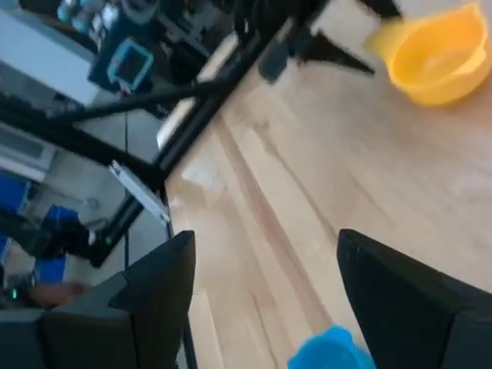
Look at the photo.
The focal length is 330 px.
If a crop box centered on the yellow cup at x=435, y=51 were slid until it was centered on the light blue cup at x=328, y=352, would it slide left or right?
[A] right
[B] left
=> [B] left
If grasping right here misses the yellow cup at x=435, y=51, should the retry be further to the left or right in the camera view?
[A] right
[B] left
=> [A] right
